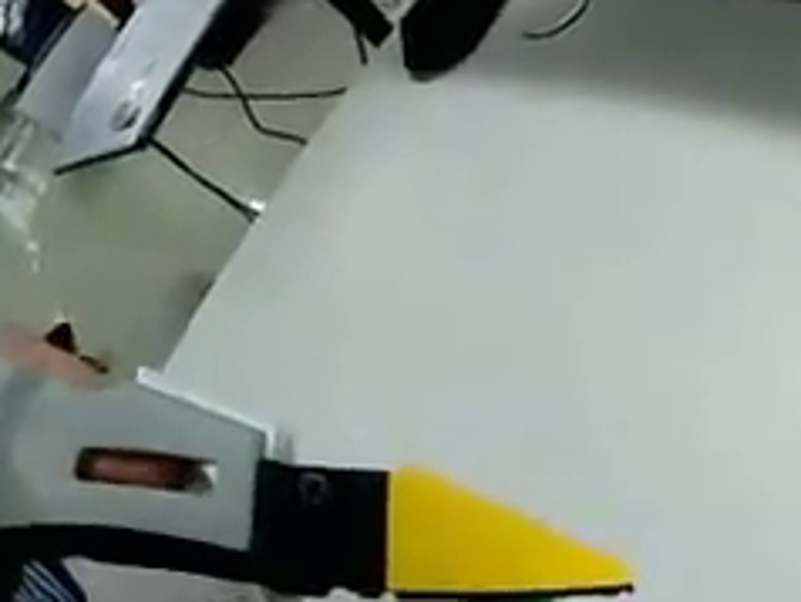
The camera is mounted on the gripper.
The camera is 230 mm above the table.
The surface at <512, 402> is 0 mm above the table.
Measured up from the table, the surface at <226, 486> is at 166 mm.
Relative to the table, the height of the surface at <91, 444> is 184 mm.
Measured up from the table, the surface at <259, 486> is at 162 mm.
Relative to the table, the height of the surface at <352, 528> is 150 mm.
